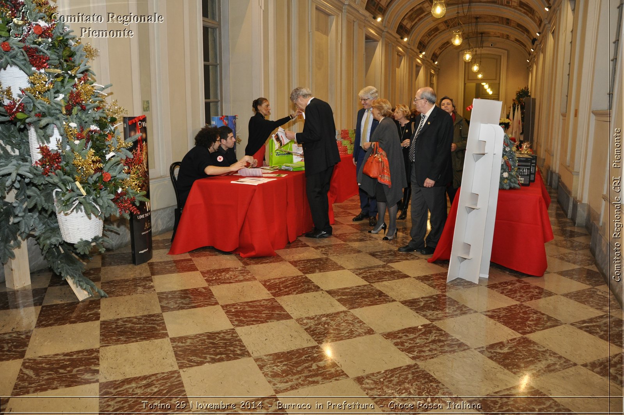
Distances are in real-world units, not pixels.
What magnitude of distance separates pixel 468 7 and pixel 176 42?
15.2 m

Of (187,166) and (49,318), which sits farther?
(187,166)

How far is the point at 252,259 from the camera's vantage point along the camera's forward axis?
4828mm

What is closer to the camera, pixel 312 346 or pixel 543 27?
pixel 312 346

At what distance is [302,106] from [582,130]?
12.7 ft

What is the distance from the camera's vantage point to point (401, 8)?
1545 cm

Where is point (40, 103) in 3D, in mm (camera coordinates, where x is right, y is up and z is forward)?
(-1809, 693, 3225)

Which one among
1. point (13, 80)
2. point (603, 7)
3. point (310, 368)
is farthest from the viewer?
point (603, 7)

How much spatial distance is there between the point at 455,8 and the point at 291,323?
17895 millimetres

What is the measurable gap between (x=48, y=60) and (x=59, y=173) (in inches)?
30.9

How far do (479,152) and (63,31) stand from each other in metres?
3.29

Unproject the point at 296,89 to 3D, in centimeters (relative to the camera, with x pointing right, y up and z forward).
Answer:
(-18, 133, 547)

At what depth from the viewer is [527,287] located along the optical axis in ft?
13.4

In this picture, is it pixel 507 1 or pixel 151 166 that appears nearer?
pixel 151 166

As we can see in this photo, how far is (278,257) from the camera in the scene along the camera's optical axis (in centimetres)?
492

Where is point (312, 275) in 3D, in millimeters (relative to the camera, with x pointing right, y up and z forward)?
(5, -610, 4379)

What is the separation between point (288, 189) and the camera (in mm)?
5316

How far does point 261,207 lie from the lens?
4730mm

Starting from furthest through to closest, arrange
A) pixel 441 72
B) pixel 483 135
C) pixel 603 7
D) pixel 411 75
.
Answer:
1. pixel 441 72
2. pixel 411 75
3. pixel 603 7
4. pixel 483 135

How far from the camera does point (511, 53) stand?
84.6 feet

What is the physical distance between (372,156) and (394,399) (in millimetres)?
3405

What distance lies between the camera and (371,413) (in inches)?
90.5

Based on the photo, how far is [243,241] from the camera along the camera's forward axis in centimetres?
486
